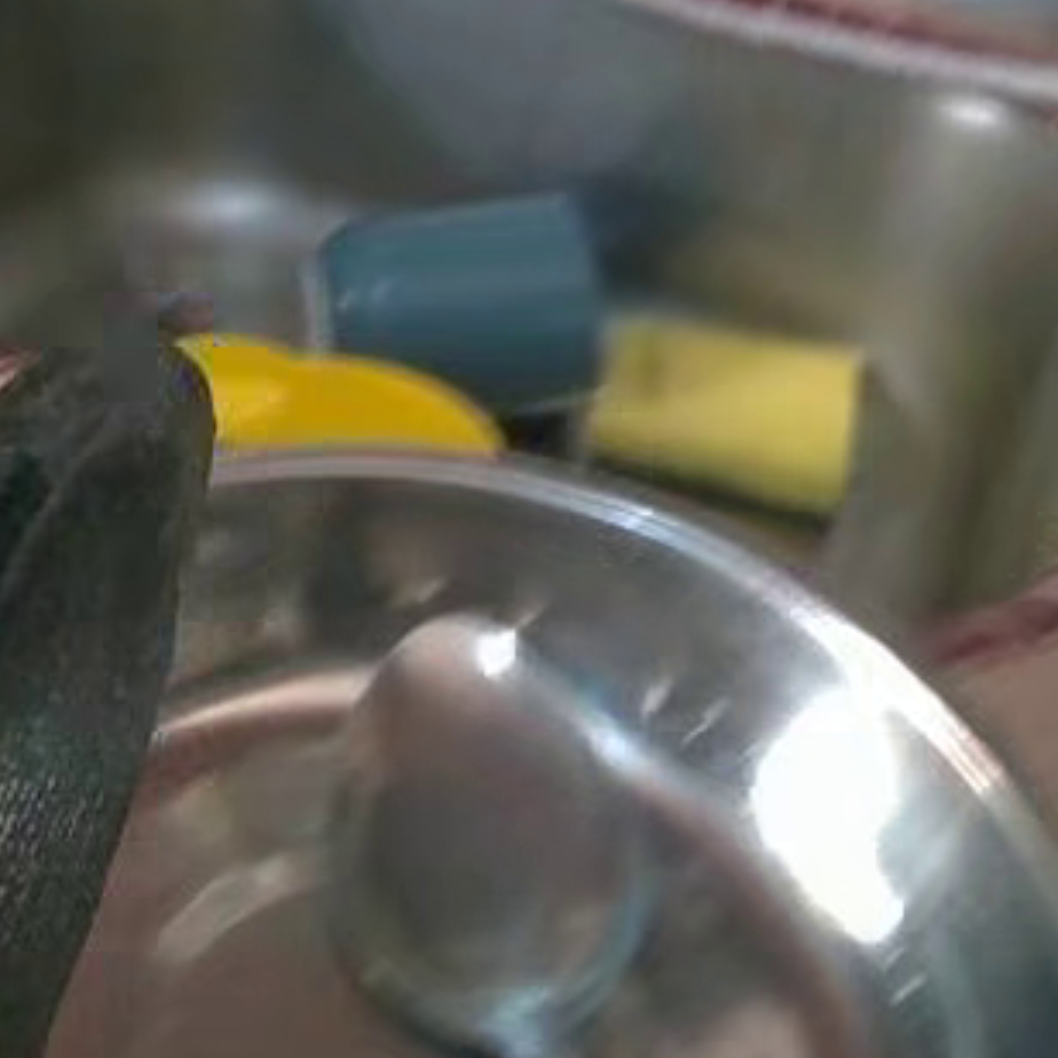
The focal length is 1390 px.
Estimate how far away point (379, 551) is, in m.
0.183
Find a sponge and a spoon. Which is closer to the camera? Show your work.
Sponge: at (743, 413), depth ≈ 49.3 cm
Spoon: at (492, 881), depth ≈ 16.5 cm
Depths: 16.5 < 49.3
Closer: spoon
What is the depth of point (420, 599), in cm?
18.6
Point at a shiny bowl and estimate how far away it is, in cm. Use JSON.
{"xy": [874, 980], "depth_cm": 16.0}
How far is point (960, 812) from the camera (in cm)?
16.4
